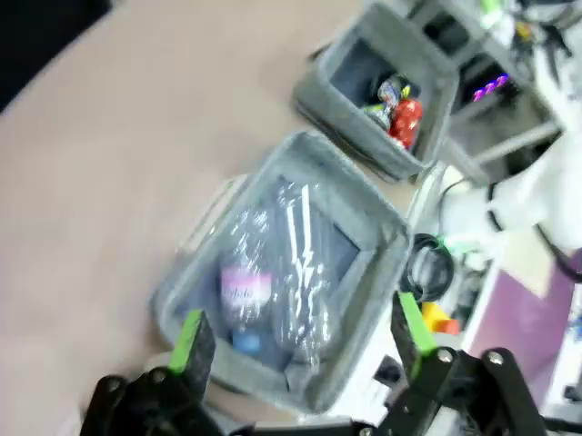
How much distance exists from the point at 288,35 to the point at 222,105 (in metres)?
0.200

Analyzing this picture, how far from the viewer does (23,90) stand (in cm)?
33.7

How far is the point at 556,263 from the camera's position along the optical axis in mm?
780

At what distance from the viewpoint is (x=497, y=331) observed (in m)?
0.679

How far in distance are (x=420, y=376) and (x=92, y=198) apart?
1.309ft

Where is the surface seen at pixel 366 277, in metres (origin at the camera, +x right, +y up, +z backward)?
(0.106, -0.077, -0.453)

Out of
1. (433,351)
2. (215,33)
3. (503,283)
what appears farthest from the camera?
(503,283)

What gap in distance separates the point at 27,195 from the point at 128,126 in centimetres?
16.4

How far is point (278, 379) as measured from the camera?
15.05 inches

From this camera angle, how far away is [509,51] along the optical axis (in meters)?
1.211

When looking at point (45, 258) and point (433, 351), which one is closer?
point (433, 351)

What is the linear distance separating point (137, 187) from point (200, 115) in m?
0.133

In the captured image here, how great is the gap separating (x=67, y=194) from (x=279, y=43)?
16.09 inches

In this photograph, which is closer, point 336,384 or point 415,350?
point 415,350

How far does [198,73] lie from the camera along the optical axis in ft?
1.450

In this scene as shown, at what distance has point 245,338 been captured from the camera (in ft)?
1.256

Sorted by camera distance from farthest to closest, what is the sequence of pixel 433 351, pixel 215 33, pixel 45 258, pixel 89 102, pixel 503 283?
pixel 503 283
pixel 215 33
pixel 89 102
pixel 45 258
pixel 433 351

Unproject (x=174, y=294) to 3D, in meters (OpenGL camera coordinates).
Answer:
(-0.102, -0.063, -0.272)

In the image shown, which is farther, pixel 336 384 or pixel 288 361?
pixel 288 361

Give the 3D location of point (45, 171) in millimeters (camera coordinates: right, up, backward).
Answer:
(-315, 66, -336)

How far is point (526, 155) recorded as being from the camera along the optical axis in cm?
220.0

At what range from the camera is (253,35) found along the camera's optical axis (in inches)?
19.29

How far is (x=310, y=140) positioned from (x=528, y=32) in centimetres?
200.8
